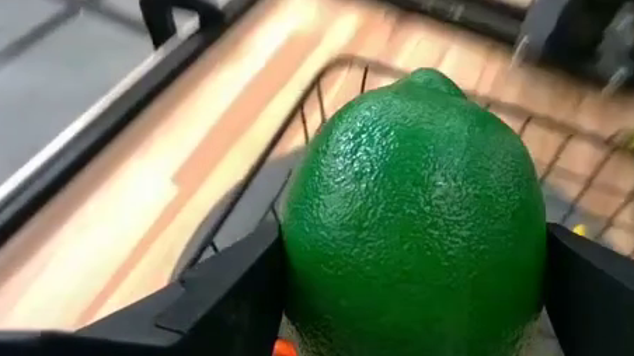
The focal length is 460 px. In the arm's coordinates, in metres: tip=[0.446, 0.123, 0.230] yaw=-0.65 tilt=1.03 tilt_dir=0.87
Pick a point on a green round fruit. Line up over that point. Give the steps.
Green round fruit: at (413, 233)
Going straight down, the gripper lands at: (422, 245)
Offset right in the picture ≈ -0.006 m
Offset up in the picture ≈ -0.011 m, ignoring height (the point only appears above the landing spot because of the viewpoint)
Picture right, in the arm's axes = (cos(yaw), sin(yaw)) = (cos(-0.65), sin(-0.65)) = (0.796, -0.605)
Picture up, in the arm's axes = (-sin(yaw), cos(yaw)) = (0.605, 0.796)
Move = offset right × picture right + offset up × picture up = -0.006 × (0.796, -0.605) + (-0.011) × (0.605, 0.796) = (-0.011, -0.005) m
Goal = tip + move = (0.446, 0.123) + (-0.011, -0.005) = (0.435, 0.118) m
Length of the move = √((-0.011)² + (-0.005)²) = 0.012 m
Already lined up (within 0.02 m)? 0.012 < 0.02, so yes
